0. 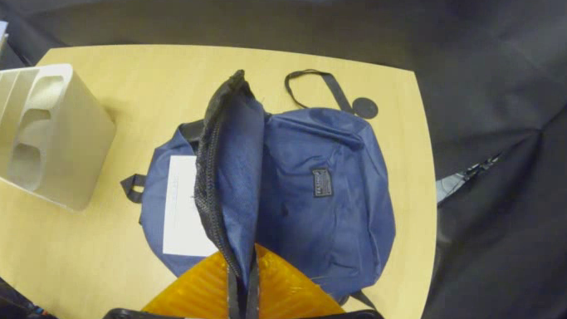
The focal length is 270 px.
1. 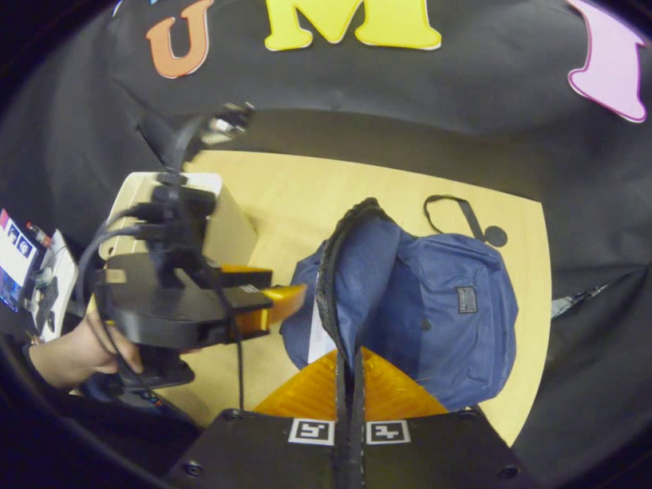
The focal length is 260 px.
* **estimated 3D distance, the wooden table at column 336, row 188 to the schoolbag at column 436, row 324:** 16.3 inches
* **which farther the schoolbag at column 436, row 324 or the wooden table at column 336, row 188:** The wooden table
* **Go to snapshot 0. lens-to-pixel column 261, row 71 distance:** 22.9 inches
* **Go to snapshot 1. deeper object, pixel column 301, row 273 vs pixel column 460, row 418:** Pixel column 301, row 273
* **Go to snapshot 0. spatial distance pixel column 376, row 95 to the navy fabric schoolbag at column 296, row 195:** 12.5 inches
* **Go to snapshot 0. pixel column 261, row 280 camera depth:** 4.3 inches
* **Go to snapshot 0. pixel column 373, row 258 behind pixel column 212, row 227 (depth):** 10.3 inches
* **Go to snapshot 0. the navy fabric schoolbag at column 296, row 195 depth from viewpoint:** 16.7 inches
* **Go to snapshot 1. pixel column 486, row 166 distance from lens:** 18.9 inches
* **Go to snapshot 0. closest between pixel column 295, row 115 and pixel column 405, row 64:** Pixel column 295, row 115
